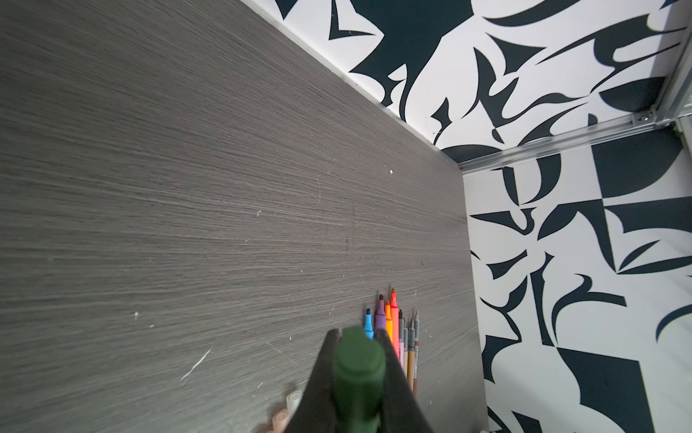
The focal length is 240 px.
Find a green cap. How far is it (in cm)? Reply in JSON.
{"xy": [359, 354], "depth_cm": 6.9}
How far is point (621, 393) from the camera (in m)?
0.513
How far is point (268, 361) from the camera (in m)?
0.229
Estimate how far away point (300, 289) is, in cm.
26.5
